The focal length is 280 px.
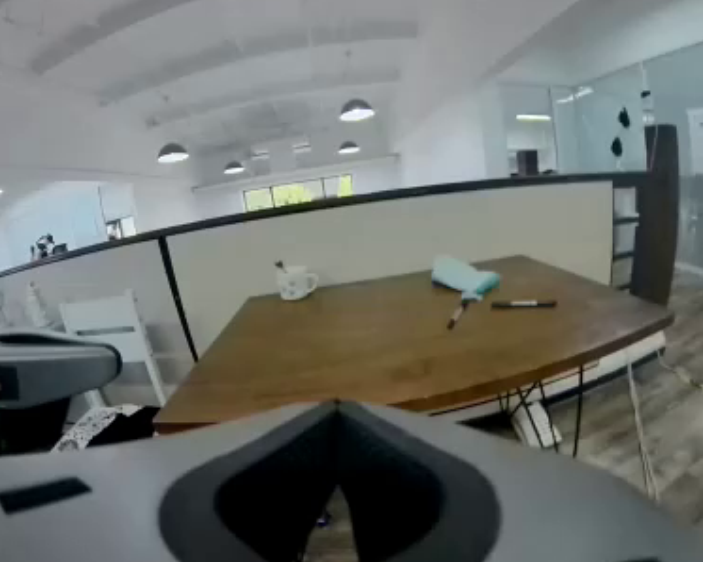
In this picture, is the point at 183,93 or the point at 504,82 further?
the point at 183,93

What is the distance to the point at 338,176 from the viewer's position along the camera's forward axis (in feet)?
18.979

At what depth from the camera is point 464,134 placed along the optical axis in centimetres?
342.5

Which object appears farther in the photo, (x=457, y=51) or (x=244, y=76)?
(x=244, y=76)

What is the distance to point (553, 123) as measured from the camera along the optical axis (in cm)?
313.4

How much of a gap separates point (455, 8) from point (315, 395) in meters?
4.093

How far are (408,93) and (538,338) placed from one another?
17.210 feet

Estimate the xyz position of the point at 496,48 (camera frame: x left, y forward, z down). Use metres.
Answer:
(-1.434, 2.081, -2.235)

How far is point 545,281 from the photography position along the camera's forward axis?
69.9 cm

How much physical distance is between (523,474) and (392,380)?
395 mm

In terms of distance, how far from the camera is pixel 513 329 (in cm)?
51.2

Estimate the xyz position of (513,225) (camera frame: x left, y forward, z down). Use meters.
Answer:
(-0.589, 0.940, -0.195)

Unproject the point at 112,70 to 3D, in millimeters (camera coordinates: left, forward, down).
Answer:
(3397, 2651, -2916)

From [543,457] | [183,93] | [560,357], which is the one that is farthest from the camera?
[183,93]

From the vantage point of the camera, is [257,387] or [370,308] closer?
[257,387]

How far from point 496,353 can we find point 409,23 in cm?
466.6

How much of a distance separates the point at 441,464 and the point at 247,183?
6.439m

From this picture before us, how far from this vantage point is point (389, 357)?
501mm

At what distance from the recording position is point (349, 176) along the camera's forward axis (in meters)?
5.788

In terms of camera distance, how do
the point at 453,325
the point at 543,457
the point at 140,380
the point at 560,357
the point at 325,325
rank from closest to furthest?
1. the point at 543,457
2. the point at 560,357
3. the point at 453,325
4. the point at 325,325
5. the point at 140,380

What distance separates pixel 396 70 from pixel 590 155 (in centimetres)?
346.0

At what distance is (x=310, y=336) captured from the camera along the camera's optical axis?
0.618 m

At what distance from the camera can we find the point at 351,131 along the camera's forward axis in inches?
215.65
